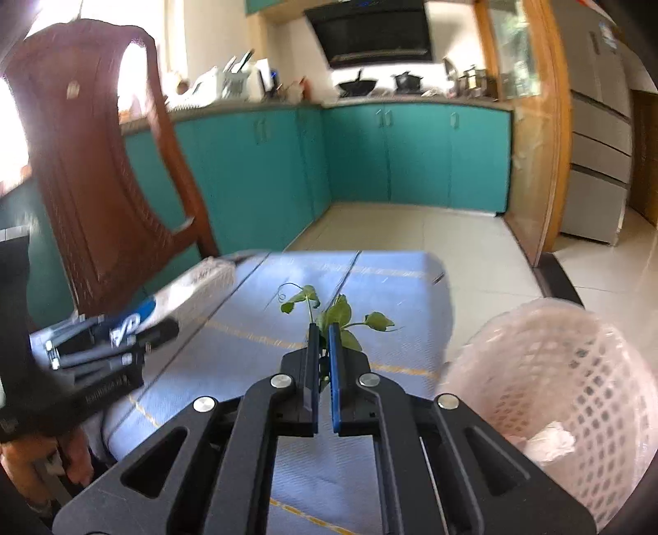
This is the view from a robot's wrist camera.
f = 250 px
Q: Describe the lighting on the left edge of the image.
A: Bright light comes in from the upper left and washes out that area.
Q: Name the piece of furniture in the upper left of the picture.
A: It is a carved, reddish-brown wooden chair.
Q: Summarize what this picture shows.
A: A black gripper holds a leafy green sprig above a blue woven surface, with a wooden chair, a white basket and a kitchen with teal cabinets around it.
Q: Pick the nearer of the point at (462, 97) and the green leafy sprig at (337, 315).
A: the green leafy sprig at (337, 315)
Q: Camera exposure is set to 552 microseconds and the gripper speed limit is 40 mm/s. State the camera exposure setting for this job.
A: The camera exposure is set to 552 microseconds.
